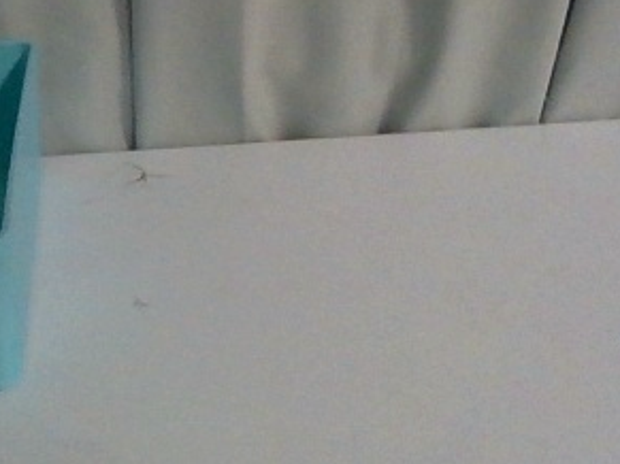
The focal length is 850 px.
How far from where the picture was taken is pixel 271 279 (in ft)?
1.705

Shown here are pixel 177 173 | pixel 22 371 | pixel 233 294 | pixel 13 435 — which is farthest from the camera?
pixel 177 173

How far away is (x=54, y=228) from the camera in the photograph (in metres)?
0.546

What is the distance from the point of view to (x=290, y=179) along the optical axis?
604mm

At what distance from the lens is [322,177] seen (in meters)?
0.609

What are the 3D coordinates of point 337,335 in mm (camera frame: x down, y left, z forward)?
(56, -14, 486)

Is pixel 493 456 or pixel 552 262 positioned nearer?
pixel 493 456

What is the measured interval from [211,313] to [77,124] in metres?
0.202

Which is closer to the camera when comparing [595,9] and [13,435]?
[13,435]

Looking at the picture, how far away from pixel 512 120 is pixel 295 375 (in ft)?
1.031

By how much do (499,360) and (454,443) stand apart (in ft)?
0.213

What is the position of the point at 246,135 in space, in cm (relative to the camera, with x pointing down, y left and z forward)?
(-7.3, 4.9, 63.7)

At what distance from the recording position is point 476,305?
1.685 ft

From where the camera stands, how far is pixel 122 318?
0.484 m

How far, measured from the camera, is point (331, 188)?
60.0cm

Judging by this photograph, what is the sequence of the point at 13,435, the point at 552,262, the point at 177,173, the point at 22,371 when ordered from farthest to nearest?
the point at 177,173
the point at 552,262
the point at 22,371
the point at 13,435

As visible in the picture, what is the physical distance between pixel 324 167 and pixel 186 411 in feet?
0.799

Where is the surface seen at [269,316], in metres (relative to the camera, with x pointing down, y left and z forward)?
(0.047, 0.024, 0.495)

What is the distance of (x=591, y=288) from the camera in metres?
0.532

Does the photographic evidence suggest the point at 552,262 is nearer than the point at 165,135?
Yes

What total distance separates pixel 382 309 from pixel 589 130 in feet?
0.889

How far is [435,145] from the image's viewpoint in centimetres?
65.1

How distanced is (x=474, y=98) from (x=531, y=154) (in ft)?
0.193
